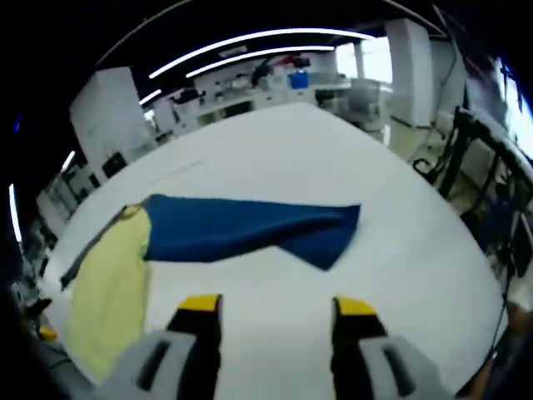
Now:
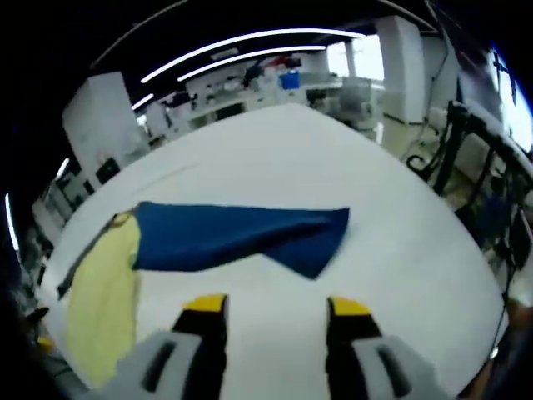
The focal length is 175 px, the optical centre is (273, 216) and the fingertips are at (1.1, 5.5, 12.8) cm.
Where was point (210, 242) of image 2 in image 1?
[222, 234]
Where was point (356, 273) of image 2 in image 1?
[366, 267]
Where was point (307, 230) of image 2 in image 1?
[320, 225]
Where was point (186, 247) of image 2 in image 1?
[199, 240]
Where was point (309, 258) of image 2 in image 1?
[322, 251]
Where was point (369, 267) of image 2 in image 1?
[378, 261]
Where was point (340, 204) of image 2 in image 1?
[350, 201]
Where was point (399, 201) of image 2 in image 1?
[406, 201]
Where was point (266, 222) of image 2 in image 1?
[278, 216]
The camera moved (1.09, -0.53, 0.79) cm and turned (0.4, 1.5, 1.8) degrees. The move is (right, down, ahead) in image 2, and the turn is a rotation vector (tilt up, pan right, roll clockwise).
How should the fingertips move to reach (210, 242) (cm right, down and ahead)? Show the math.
Same point in image 1: (222, 234)
Lens distortion: too large to triangulate
Depth by eye ≈ 20.5 cm
Right of the camera ≈ -7.8 cm
Down from the camera ≈ 3.2 cm
From the fingertips = (right, down, depth) − fingertips = (-7.8, 3.2, 20.5) − (1.1, 5.5, 12.8) = (-8.9, -2.3, 7.7) cm
Would closing now pinch that exact spot? no
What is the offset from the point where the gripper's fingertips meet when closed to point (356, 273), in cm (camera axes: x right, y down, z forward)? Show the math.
Same point in image 1: (366, 267)
Lens distortion: too large to triangulate
Depth by eye ≈ 14.5 cm
Right of the camera ≈ 7.8 cm
Down from the camera ≈ 5.4 cm
From the fingertips = (right, down, depth) − fingertips = (7.8, 5.4, 14.5) − (1.1, 5.5, 12.8) = (6.7, -0.1, 1.7) cm
Would closing now pinch that exact spot? no
